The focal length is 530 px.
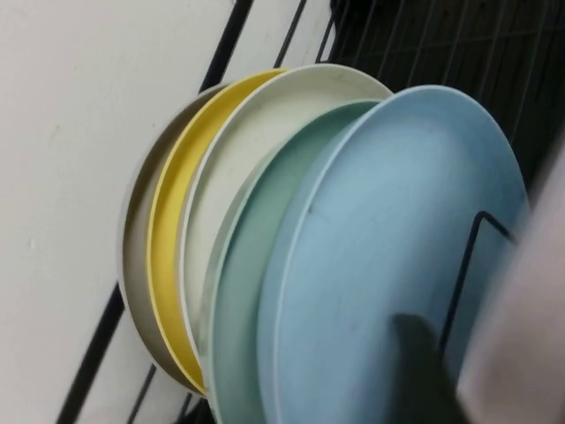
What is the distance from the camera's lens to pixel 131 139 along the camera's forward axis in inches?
13.68

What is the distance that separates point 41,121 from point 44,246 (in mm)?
73

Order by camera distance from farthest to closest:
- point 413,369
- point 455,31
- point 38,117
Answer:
point 455,31
point 38,117
point 413,369

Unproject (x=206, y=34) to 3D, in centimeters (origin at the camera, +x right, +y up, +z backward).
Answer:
(-5.3, 13.4, -38.7)

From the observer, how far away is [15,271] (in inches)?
11.90

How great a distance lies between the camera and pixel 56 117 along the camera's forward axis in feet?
1.037

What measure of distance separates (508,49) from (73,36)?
30.0cm

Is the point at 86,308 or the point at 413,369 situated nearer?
the point at 413,369

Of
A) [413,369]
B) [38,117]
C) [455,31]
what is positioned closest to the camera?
[413,369]

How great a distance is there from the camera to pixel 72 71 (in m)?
0.321

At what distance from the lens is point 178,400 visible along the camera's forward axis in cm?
38.8

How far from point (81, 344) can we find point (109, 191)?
0.097 metres

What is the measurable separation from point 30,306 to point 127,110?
0.134 meters

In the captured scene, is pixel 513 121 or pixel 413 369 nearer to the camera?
pixel 413 369

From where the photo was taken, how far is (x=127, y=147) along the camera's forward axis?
34.6 cm

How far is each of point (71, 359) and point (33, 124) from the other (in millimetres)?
143

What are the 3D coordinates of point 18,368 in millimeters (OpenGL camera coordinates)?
(-149, -85, -307)

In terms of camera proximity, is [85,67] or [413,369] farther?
[85,67]

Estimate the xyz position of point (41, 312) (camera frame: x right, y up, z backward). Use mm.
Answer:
(-139, -54, -314)

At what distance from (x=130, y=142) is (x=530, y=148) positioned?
26.7 cm

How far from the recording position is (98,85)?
33.3 centimetres

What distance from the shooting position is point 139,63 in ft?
1.152

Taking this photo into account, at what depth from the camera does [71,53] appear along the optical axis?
319 millimetres
